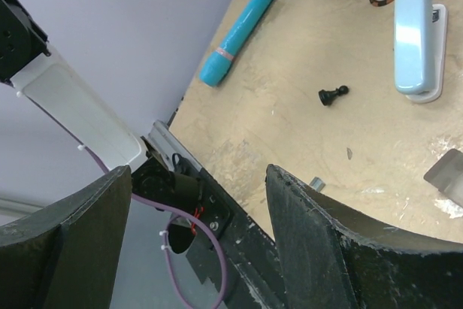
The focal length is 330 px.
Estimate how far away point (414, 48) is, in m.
0.30
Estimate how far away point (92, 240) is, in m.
0.10
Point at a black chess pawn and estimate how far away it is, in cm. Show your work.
Location: (327, 95)
Opposite edges: (319, 98), (346, 93)
Size in pixels = √((346 − 319)² + (98 − 93)²) = 27 px
Real size ≈ 3.3 cm
Depth = focal length × real size ÷ size in pixels = 330 × 3.3 ÷ 27 = 40.3 cm
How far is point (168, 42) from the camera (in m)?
0.75
